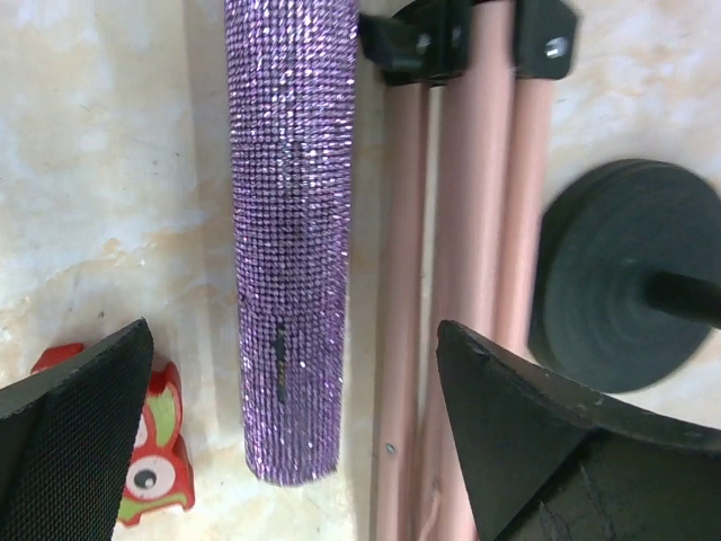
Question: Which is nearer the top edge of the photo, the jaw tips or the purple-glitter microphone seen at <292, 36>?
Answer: The purple-glitter microphone seen at <292, 36> is nearer the top of the photo than the jaw tips.

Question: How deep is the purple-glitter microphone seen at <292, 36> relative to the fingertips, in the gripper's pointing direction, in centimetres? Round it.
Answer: About 6 centimetres along the axis.

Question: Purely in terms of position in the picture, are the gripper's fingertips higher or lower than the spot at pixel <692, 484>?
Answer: In the picture, the gripper's fingertips appear higher than the spot at pixel <692, 484>.

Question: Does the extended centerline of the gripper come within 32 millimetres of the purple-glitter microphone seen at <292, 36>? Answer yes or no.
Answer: No.

